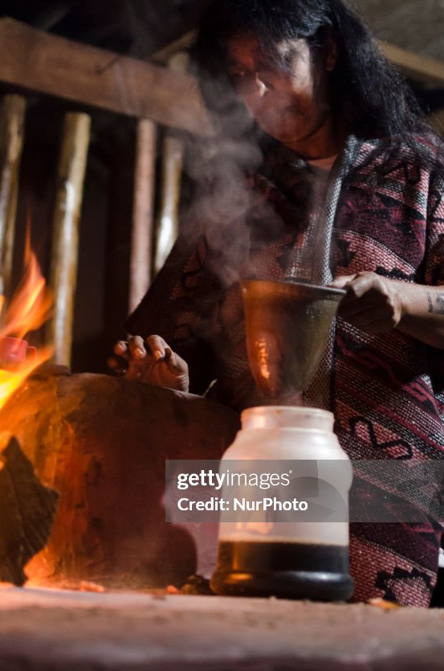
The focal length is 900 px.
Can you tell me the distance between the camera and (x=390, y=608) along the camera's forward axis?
1292 mm

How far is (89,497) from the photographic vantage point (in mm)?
1772

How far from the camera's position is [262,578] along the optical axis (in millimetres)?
1356

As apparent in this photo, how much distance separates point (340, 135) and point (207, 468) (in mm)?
1031

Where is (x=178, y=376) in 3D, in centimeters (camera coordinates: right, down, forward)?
(-11, 10, 220)

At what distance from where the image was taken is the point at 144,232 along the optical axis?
177 inches

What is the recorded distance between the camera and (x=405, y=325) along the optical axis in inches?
76.4

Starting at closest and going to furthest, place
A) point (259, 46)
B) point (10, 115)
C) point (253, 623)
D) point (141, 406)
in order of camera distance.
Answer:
point (253, 623) < point (141, 406) < point (259, 46) < point (10, 115)

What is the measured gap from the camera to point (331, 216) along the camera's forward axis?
2.22 m

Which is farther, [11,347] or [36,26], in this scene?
[36,26]

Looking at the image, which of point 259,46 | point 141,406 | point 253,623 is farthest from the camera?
point 259,46

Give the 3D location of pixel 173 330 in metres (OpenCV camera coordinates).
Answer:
(-0.13, -0.01, 2.47)

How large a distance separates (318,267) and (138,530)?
760mm

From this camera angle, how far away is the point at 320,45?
2.45 m

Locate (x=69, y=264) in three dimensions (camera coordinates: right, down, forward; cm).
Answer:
(-73, -34, 431)

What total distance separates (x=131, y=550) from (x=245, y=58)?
4.21 ft

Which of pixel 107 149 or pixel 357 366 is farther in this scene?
pixel 107 149

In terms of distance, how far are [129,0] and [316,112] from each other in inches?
84.4

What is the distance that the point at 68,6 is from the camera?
426 centimetres

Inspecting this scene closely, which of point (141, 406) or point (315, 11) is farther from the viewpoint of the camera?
point (315, 11)

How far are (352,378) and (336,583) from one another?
2.49ft

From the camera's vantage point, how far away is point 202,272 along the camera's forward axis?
8.16ft

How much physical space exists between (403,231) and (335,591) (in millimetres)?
1053
